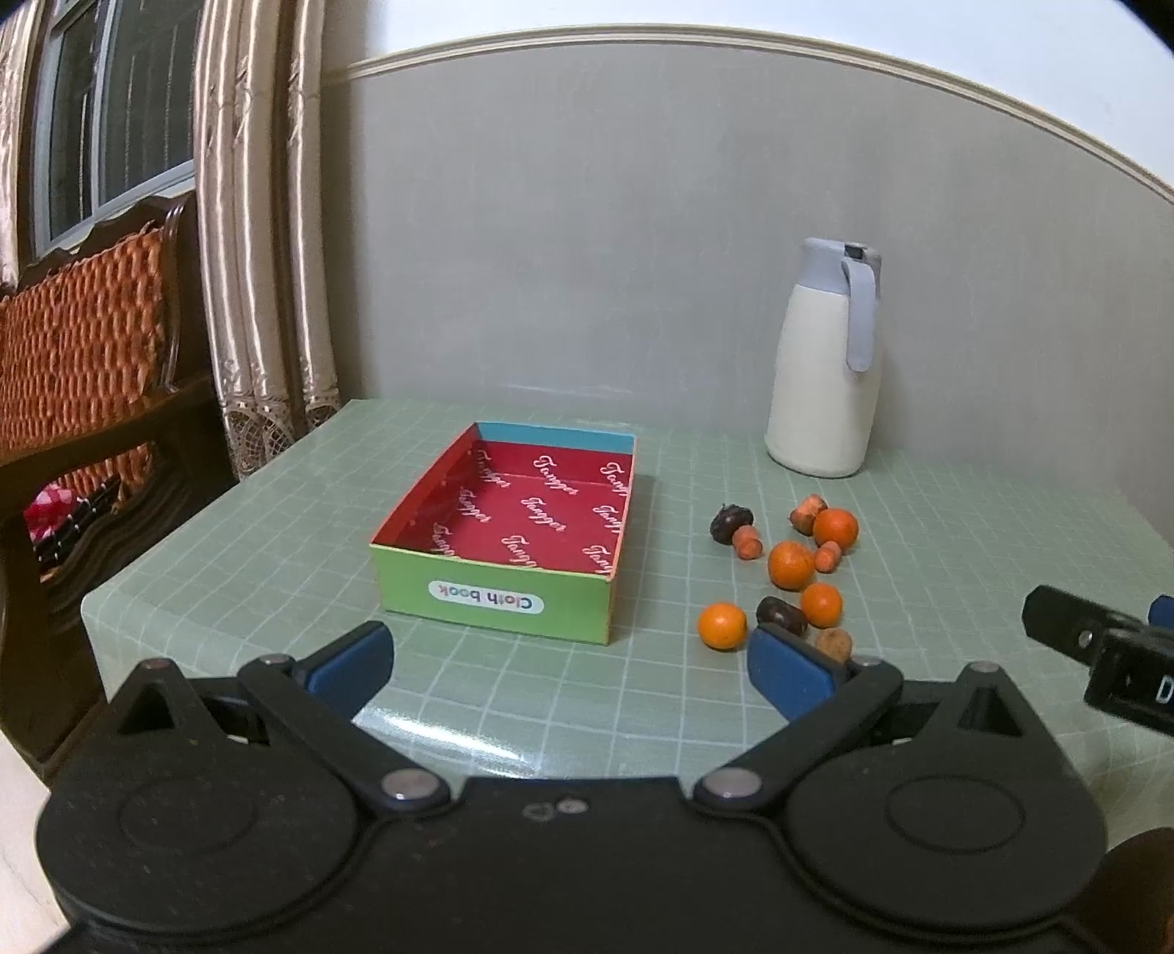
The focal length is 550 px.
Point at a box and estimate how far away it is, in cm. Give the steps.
Pixel: (507, 534)
Endpoints: (395, 507), (622, 540)
Apparent size = sqrt((622 - 395)^2 + (540 - 507)^2) = 229 px
True size: about 19.0 cm
Depth = focal length * true size / apparent size = 550 * 19.0 / 229 = 45.6 cm
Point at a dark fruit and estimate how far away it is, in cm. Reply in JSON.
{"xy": [731, 514], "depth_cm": 45.6}
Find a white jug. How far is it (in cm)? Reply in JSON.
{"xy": [829, 346], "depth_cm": 51.3}
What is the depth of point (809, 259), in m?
0.508
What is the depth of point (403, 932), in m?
0.036
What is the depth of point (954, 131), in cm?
47.3
